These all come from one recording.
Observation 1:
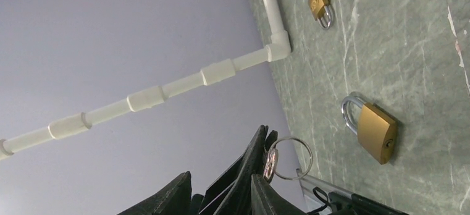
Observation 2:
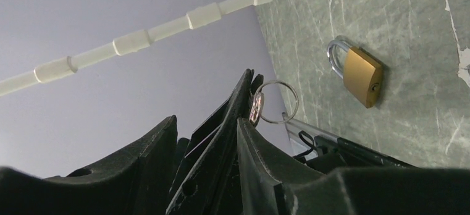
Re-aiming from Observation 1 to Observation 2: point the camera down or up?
Down
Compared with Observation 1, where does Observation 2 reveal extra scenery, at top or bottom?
Bottom
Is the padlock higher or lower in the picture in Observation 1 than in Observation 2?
Lower
